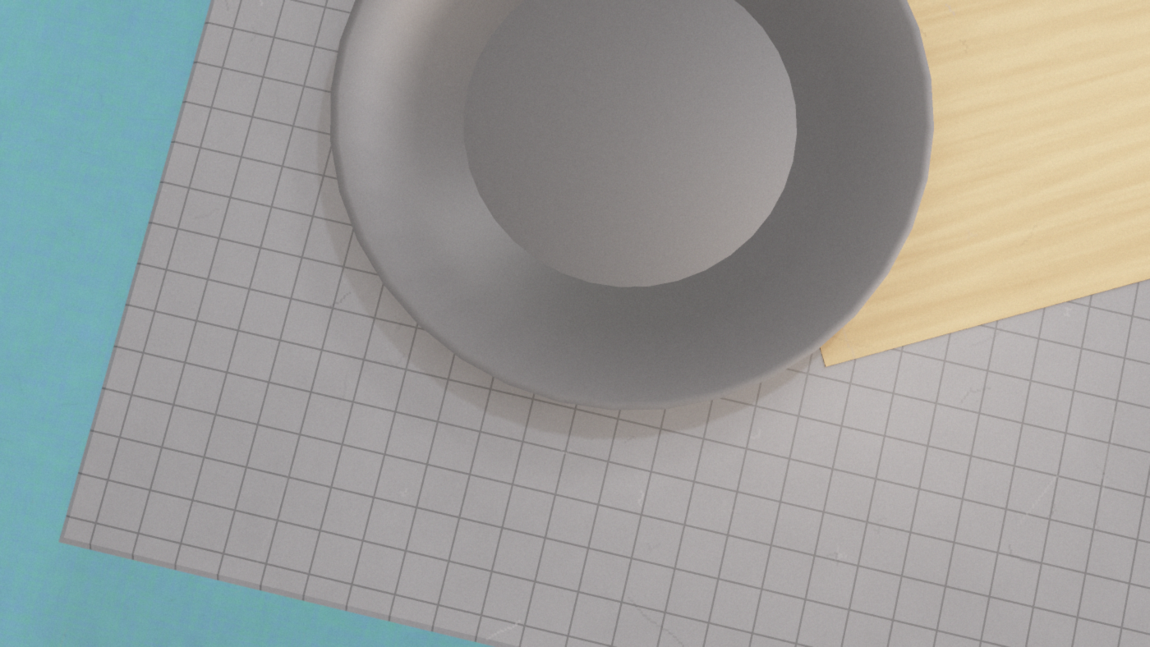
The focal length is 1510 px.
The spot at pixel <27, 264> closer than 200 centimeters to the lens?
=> yep
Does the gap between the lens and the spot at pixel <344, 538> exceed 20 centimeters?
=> yep
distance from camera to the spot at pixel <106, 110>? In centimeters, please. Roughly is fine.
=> 136
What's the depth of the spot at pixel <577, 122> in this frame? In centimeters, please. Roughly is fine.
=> 51
